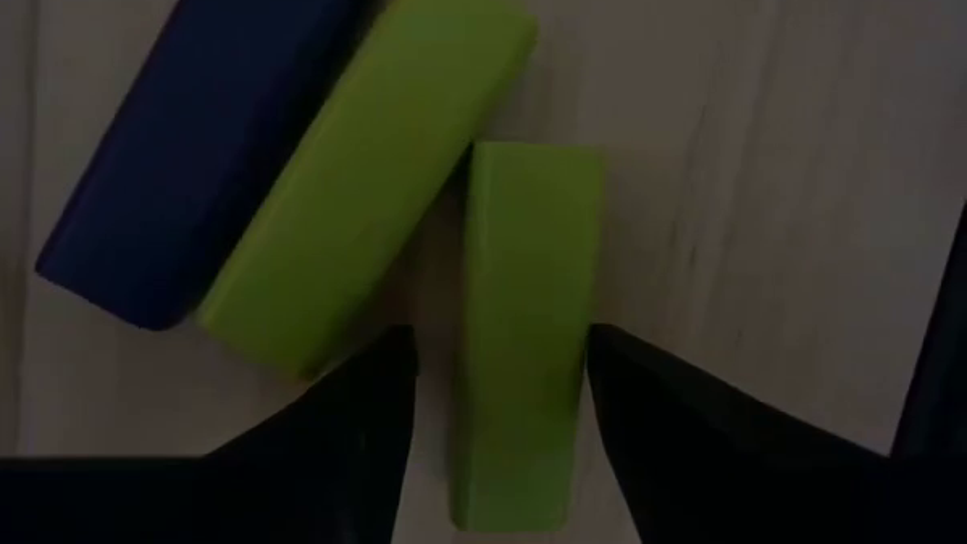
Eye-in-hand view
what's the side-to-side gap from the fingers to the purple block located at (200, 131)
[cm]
5.1 centimetres to the left

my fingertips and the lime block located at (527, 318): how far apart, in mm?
roughly 19 millimetres

